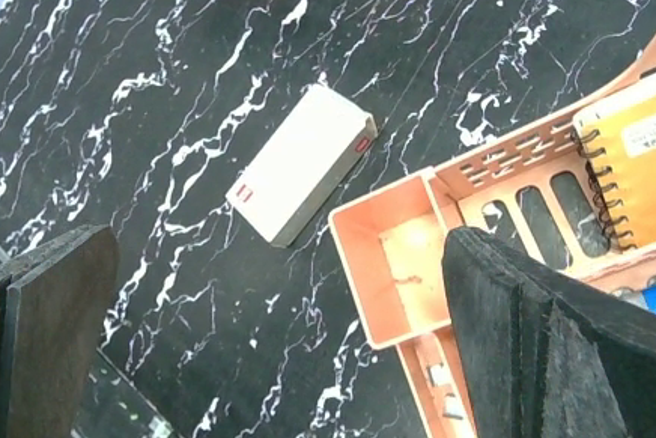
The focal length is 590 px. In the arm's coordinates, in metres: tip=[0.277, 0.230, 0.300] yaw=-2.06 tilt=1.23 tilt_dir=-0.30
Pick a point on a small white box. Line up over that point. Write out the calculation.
Small white box: at (327, 133)
Where the gripper would land: (481, 307)
Gap right in the picture ≈ -0.091 m
Gap up in the picture ≈ 0.124 m
Picture right, in the arm's axes = (cos(yaw), sin(yaw)) = (cos(-2.06), sin(-2.06)) = (-0.470, -0.883)
Picture up, in the arm's axes = (-sin(yaw), cos(yaw)) = (0.883, -0.470)
Move = gap right · picture right + gap up · picture up = -0.091 · (-0.470, -0.883) + 0.124 · (0.883, -0.470) = (0.152, 0.022) m
Target = tip + move = (0.277, 0.230) + (0.152, 0.022) = (0.429, 0.252) m
Length of the move = √(0.152² + 0.022²) = 0.154 m
Already lined up (within 0.02 m)? 0.154 ≥ 0.02, so no
